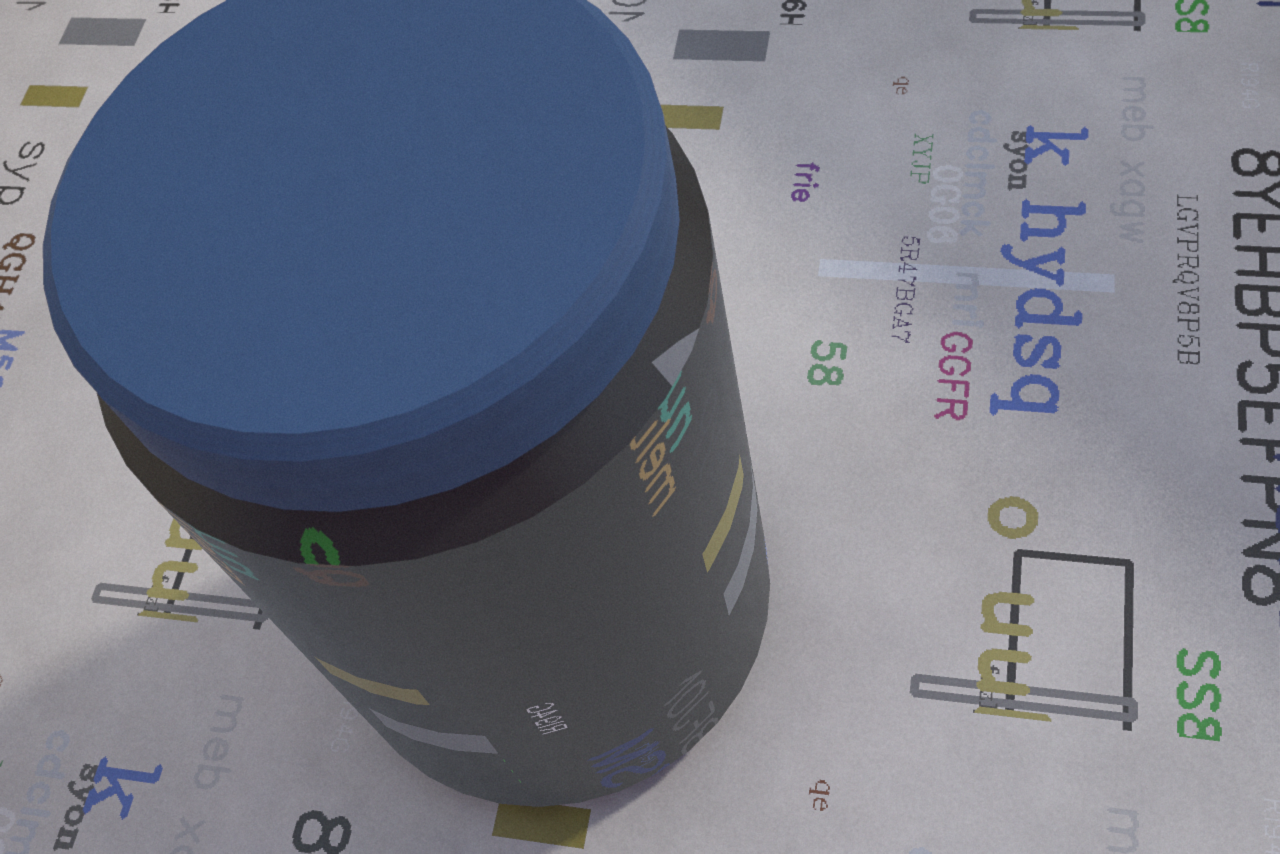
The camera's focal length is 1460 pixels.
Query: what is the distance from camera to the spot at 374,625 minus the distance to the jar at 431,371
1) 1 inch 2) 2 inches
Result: 1
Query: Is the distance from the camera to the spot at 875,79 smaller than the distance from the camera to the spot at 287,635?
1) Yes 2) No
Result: 2
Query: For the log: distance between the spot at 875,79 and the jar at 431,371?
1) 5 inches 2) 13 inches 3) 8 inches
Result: 3
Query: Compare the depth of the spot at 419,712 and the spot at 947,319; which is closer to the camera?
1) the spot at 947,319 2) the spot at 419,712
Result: 2
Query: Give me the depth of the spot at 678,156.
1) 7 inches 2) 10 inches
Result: 1
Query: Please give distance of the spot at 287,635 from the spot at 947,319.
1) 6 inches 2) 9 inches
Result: 1
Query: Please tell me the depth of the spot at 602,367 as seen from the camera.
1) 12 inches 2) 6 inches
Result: 2
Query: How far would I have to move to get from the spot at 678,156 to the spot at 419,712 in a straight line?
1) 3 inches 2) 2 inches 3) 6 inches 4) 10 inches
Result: 1
